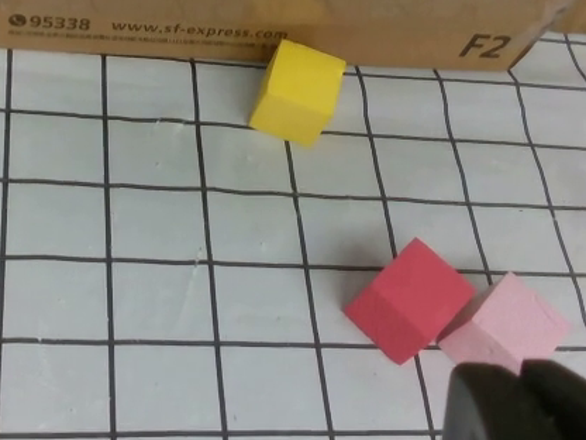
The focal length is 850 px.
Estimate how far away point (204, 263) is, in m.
0.404
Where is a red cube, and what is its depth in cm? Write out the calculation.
Pixel: (417, 295)
Edges: (372, 340), (448, 265)
Apparent span = sqrt((448 - 372)**2 + (340 - 265)**2) = 107 px
Physical span ~ 4.9 cm
Depth = focal length * physical span / apparent span = 850 * 4.9 / 107 = 38.9 cm
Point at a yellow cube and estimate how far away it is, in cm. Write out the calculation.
Pixel: (302, 83)
Edges: (284, 137), (314, 49)
Apparent span = sqrt((314 - 284)**2 + (137 - 49)**2) = 93 px
Physical span ~ 4.7 cm
Depth = focal length * physical span / apparent span = 850 * 4.7 / 93 = 43.0 cm
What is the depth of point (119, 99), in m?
0.439
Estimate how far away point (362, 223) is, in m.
0.433
